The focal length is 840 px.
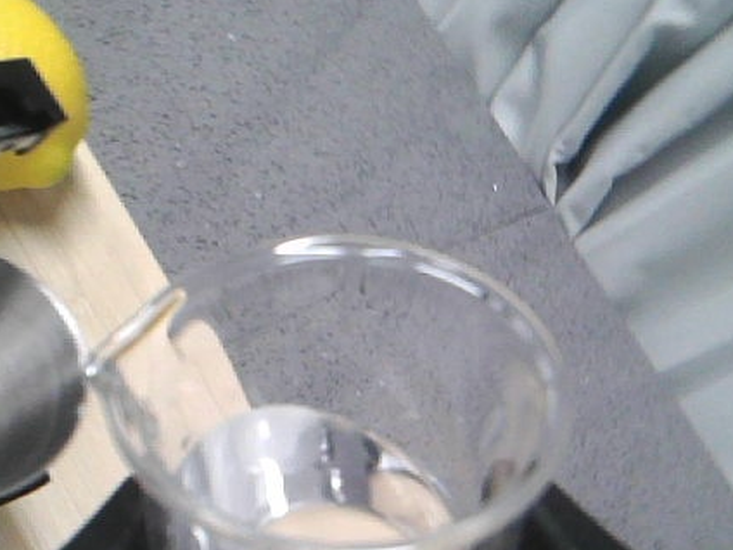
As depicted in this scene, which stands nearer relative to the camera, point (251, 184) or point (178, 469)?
point (178, 469)

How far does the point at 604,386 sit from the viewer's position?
51.9 centimetres

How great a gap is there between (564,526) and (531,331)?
0.412 metres

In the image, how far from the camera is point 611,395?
1.701 ft

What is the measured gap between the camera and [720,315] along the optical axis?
1.811ft

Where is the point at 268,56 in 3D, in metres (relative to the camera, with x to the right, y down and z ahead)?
(-0.054, -0.120, 0.470)

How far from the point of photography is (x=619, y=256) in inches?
22.11

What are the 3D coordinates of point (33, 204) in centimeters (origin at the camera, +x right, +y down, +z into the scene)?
(-12.1, -2.5, 30.5)

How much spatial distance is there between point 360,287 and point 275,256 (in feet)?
0.374

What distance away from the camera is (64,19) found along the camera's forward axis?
1.267ft

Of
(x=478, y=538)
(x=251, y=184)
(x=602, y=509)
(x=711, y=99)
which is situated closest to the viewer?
(x=478, y=538)

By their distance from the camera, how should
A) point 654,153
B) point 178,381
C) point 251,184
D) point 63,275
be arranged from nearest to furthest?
1. point 178,381
2. point 63,275
3. point 251,184
4. point 654,153

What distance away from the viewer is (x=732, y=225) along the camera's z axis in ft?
1.714

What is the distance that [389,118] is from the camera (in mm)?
514

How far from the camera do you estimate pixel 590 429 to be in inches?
19.20

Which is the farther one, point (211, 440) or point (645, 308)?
point (645, 308)

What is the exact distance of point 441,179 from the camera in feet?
1.699

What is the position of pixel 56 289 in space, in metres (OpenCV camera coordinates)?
(-0.109, 0.005, 0.294)

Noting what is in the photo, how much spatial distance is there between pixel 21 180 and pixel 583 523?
238 mm

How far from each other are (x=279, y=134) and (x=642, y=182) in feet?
0.790

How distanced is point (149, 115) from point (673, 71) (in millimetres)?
307

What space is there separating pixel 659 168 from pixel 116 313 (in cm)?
36.3

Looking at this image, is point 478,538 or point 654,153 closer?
point 478,538
